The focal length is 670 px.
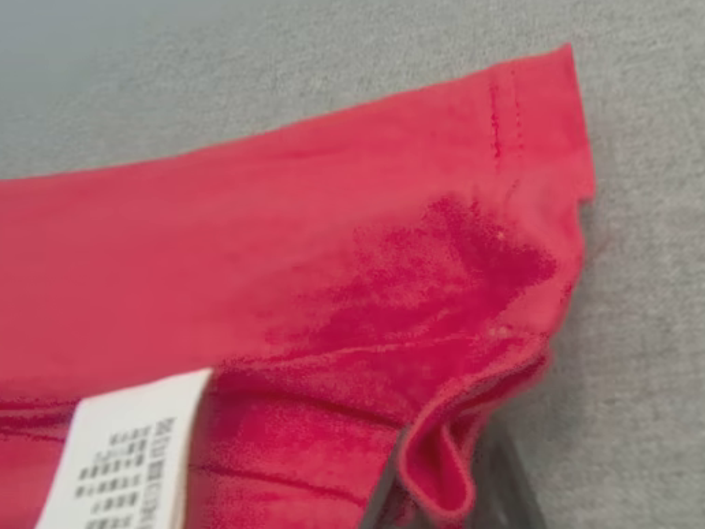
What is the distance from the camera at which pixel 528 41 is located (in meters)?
0.179

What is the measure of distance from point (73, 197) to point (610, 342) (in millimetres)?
133

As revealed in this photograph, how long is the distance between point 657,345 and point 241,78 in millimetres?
157

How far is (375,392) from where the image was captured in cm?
10.0

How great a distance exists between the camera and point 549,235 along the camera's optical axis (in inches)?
4.19

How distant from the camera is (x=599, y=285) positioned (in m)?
0.111

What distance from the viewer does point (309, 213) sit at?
0.453 feet

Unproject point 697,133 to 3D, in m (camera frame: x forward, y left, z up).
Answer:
(0.131, -0.068, 0.026)

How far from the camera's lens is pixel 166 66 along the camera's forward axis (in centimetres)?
24.7

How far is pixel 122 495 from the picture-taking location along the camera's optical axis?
97 millimetres

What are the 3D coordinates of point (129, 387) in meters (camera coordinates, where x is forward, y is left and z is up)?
(0.118, 0.038, -0.021)

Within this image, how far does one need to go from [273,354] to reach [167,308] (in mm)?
29

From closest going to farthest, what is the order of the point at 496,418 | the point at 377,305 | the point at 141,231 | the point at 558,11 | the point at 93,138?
the point at 496,418, the point at 377,305, the point at 141,231, the point at 558,11, the point at 93,138

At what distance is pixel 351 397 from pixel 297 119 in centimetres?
10.0

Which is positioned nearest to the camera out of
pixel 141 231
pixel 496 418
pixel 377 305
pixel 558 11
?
pixel 496 418

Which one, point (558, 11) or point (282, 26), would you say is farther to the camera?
point (282, 26)

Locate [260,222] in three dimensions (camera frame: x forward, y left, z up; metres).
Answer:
(0.142, 0.019, 0.008)

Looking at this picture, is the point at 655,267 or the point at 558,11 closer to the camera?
the point at 655,267

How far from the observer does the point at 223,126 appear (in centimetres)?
19.4

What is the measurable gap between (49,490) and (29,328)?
0.139 ft

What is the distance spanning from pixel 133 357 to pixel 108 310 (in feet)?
0.056

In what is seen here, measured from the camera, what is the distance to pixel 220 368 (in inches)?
4.41

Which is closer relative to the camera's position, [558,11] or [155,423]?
[155,423]
